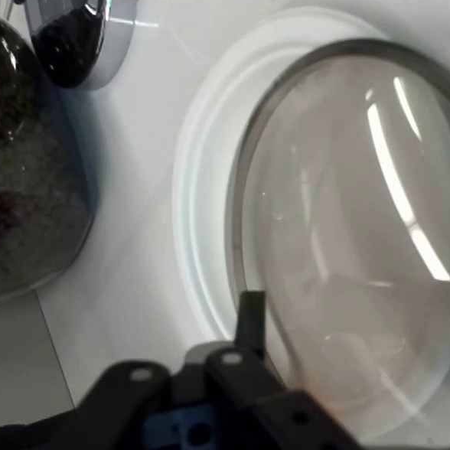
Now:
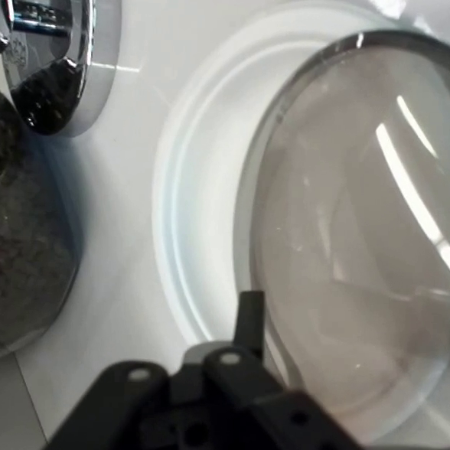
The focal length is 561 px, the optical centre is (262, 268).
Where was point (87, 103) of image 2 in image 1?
[105, 59]
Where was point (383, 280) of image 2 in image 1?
[367, 285]
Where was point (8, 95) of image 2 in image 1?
[28, 41]
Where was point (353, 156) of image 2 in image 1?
[350, 164]
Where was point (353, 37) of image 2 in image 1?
[358, 46]
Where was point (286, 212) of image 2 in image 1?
[284, 206]
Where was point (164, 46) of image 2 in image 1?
[181, 14]
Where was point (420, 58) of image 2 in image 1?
[420, 79]
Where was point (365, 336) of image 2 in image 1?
[347, 334]
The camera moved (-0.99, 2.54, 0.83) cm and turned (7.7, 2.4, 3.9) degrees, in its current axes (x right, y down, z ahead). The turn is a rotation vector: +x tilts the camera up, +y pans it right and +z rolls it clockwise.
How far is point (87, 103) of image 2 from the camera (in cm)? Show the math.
Match in image 1: (105, 59)
Lens distortion: small
Without the rotation = (105, 59) rotated by (-7.7, -2.4, -3.9) degrees = (75, 151)
Shift in y = 151 − 103 = 48 px
Pixels from centre = 151 − 268 = -117 px
Depth = (focal length × move down − pixels from centre × move ahead) ÷ shift = (561 × 2.54 − (-117) × 0.83) ÷ 48 = (1424.94 − (-97.11)) ÷ 48 = 1522.05 ÷ 48 = 31.7 cm
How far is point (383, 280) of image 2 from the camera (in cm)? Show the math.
Match in image 1: (367, 285)
Lens distortion: small
Without the rotation = (367, 285) rotated by (-7.7, -2.4, -3.9) degrees = (347, 354)
Shift in y = 354 − 280 = 74 px
Pixels from centre = 354 − 268 = 86 px
Depth = (focal length × move down − pixels from centre × move ahead) ÷ shift = (561 × 2.54 − 86 × 0.83) ÷ 74 = (1424.94 − 71.38) ÷ 74 = 1353.56 ÷ 74 = 18.3 cm
